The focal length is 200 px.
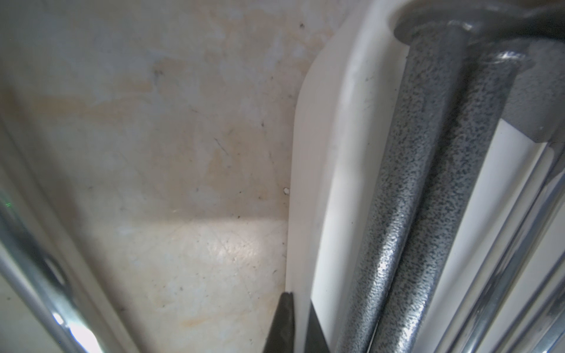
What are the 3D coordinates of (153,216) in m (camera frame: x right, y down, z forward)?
(-0.075, 0.017, 0.110)

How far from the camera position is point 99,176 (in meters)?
0.098

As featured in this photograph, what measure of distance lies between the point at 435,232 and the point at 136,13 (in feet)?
0.516

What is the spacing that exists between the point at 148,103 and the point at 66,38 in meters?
0.034

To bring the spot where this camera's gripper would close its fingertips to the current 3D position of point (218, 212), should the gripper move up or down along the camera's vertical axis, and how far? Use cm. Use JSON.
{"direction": "up", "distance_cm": 3.4}

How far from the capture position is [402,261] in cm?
9.6

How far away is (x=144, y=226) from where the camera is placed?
11.0 cm

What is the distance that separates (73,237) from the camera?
4.06 inches

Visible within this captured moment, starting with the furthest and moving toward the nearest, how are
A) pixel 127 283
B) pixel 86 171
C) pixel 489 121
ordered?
pixel 127 283, pixel 86 171, pixel 489 121

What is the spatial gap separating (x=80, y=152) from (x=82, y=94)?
0.025 metres

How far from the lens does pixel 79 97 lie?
88 millimetres

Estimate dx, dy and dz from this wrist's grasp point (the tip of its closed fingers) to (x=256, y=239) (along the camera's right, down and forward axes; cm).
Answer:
(-2.0, -1.6, 3.3)

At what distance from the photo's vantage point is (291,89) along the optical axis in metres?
0.108

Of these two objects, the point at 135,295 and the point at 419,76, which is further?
the point at 135,295

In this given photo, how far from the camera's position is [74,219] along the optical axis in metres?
0.101

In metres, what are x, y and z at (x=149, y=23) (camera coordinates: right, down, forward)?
(-0.061, -0.066, 0.087)

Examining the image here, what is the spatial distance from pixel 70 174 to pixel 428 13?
16.7 centimetres

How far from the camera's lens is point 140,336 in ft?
0.422

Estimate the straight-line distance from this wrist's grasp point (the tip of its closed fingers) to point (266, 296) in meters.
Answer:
0.057

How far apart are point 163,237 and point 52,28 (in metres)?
0.097

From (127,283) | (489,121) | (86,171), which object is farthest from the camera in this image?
(127,283)

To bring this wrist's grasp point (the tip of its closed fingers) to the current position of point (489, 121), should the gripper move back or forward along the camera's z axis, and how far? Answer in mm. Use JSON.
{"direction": "back", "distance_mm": 20}

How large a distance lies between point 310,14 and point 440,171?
9.4 centimetres

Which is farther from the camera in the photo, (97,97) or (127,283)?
(127,283)

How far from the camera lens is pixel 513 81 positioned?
73 millimetres

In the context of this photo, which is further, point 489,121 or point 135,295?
point 135,295

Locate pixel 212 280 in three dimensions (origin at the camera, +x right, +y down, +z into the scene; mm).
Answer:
(-49, 60, 130)
